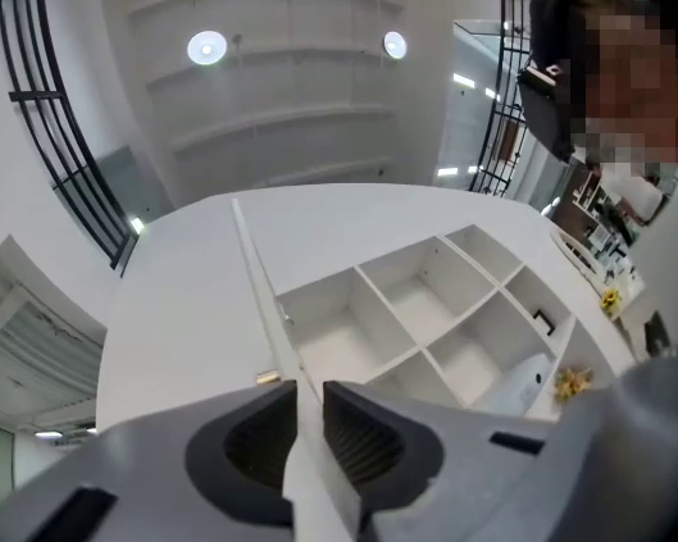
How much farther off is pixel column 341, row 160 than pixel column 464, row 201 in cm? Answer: About 319 cm.
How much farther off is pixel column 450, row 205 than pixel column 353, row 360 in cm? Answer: About 90 cm.
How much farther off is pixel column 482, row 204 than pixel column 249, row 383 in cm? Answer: About 111 cm.
